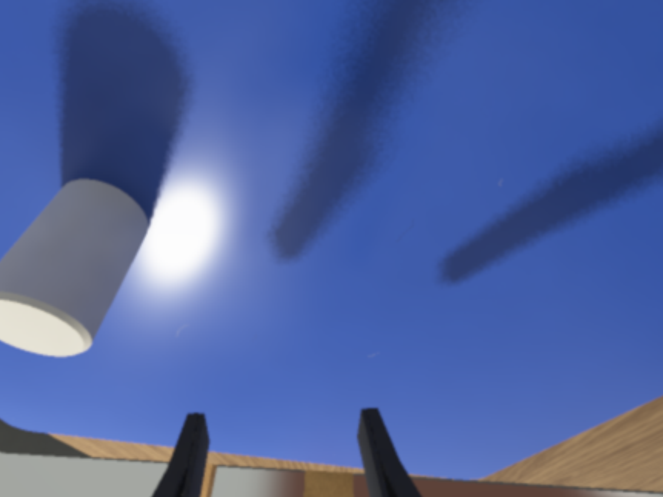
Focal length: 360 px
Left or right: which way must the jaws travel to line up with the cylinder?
Left
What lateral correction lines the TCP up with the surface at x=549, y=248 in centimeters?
Right: 7.8 centimetres
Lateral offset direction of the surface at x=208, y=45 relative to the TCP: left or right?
Left
